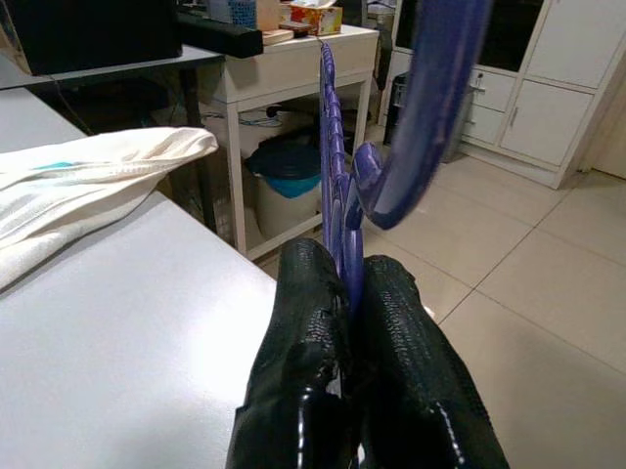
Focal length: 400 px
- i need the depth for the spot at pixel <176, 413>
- 207 mm
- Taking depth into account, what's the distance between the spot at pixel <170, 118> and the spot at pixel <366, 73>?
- 559 mm
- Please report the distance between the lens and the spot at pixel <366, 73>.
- 1142 mm
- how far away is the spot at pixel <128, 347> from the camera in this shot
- 239 mm
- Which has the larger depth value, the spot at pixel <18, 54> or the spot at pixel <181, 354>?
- The spot at pixel <18, 54>
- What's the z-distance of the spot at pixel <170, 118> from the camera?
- 947 mm
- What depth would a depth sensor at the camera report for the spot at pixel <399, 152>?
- 56 mm
